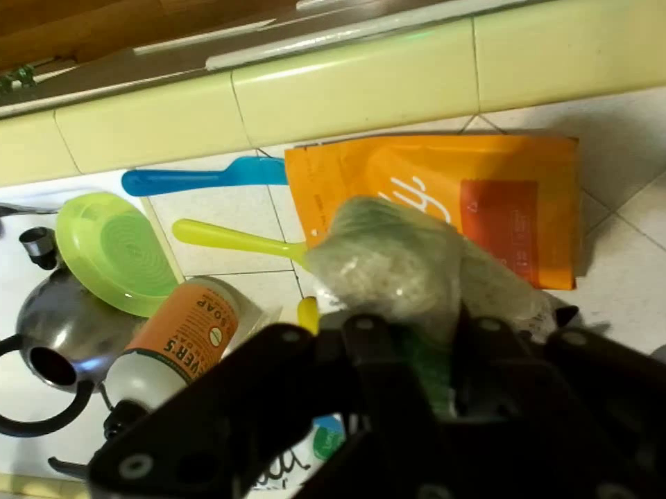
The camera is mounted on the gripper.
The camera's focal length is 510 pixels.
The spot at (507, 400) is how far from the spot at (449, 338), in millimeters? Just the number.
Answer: 41
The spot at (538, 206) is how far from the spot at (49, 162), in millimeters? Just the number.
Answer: 380
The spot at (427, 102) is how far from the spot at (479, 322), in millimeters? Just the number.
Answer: 220
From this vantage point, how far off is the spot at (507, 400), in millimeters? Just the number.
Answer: 99
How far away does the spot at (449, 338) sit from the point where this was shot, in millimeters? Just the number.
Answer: 140
